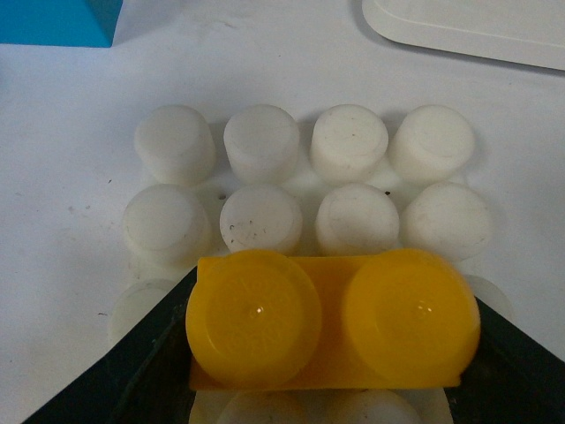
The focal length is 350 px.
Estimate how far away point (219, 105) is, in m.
0.143
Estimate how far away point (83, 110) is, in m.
0.139
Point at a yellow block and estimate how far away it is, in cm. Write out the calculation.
Pixel: (387, 320)
Endpoints: (186, 320), (478, 318)
Apparent size = √((478 - 186)² + (320 - 318)²) = 292 px
True size ≈ 5.4 cm
Distance from the camera = focal length × true size / apparent size = 350 × 5.4 / 292 = 6.5 cm
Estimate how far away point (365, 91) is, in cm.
14.8
